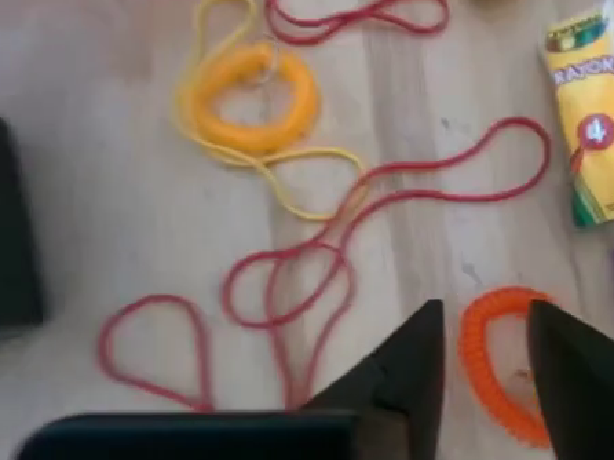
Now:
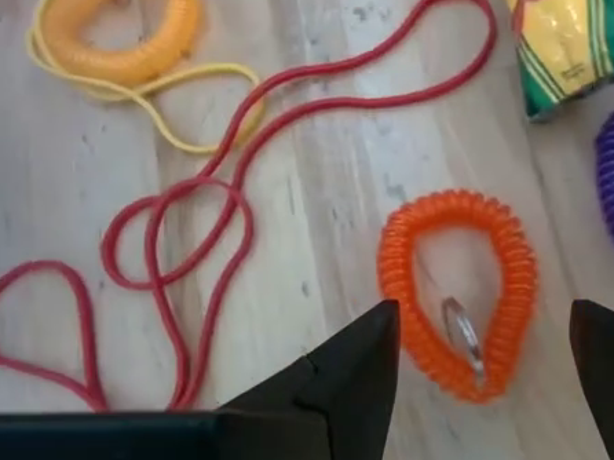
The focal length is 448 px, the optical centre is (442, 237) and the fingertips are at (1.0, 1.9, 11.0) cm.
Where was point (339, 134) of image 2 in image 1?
[425, 218]
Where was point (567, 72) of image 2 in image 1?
[611, 205]
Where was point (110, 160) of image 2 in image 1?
[230, 215]
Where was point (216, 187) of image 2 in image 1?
[323, 250]
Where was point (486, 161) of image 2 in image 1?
[537, 254]
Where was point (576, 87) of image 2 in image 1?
out of view
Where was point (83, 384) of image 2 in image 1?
[197, 400]
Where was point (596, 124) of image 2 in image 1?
out of view
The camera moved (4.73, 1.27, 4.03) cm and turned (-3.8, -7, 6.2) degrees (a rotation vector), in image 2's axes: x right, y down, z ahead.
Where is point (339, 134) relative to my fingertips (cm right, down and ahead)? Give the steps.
Same point in image 1: (425, 218)
Lens distortion: small
With the camera's turn undone = (425, 218) rotated by (3.8, 7, -6.2) degrees = (476, 187)
Parallax in x = 476 − 339 = 137 px
Pixels from centre = 476 − 442 = 34 px
Depth = (focal length × move right − pixels from centre × move ahead) / parallax = (448 × 4.73 − 34 × 4.03) / 137 = (2119.04 − 137.02) / 137 = 1982.02 / 137 = 14.5 cm
Right of the camera = (x − centre x) × depth / focal length = (339 − 442) × 14.5 / 448 = -3.3 cm
Down from the camera = (y − centre y) × depth / focal length = (134 − 237) × 14.5 / 448 = -3.3 cm
Offset = (right, down, depth) − fingertips = (-3.3, -3.3, 14.5) − (1.0, 1.9, 11.0) = (-4.3, -5.2, 3.5) cm
If I closed now, would that point be between the fingertips? no
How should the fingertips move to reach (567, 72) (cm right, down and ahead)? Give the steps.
Same point in image 1: (611, 205)
Lens distortion: small
With the camera's turn undone = (611, 205) rotated by (3.8, 7, -6.2) degrees = (672, 150)
Parallax in x = 672 − 567 = 105 px
Pixels from centre = 672 − 442 = 230 px
Depth = (focal length × move right − pixels from centre × move ahead) / parallax = (448 × 4.73 − 230 × 4.03) / 105 = (2119.04 − 926.9) / 105 = 1192.14 / 105 = 11.4 cm
Right of the camera = (x − centre x) × depth / focal length = (567 − 442) × 11.4 / 448 = 3.2 cm
Down from the camera = (y − centre y) × depth / focal length = (72 − 237) × 11.4 / 448 = -4.2 cm
Offset = (right, down, depth) − fingertips = (3.2, -4.2, 11.4) − (1.0, 1.9, 11.0) = (2.2, -6.1, 0.4) cm
If I closed now, would that point be between the fingertips? no
